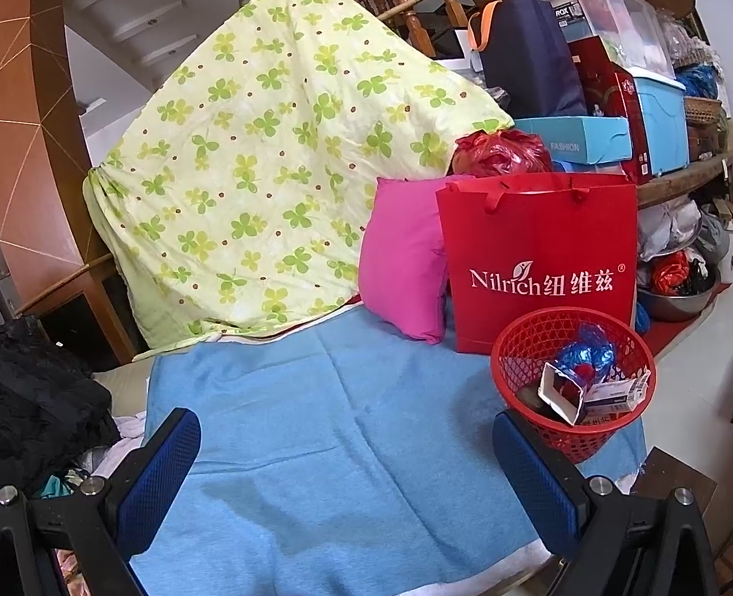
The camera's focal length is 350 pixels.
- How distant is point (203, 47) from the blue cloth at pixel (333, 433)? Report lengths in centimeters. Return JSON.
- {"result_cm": 140.7}
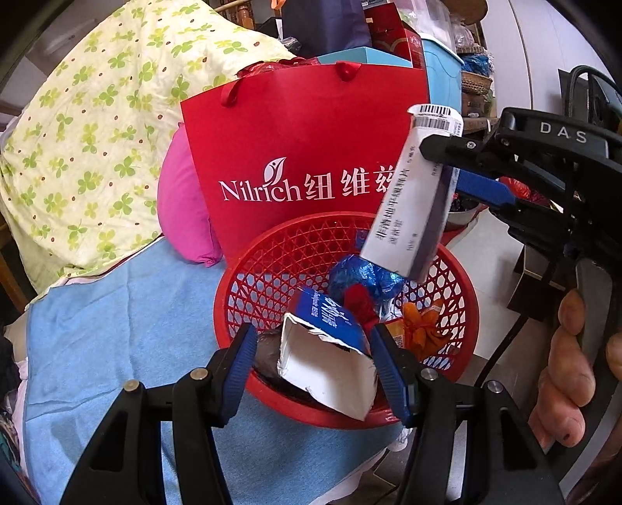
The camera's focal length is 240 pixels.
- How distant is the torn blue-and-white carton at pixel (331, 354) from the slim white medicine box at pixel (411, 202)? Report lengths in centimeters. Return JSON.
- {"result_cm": 10.1}
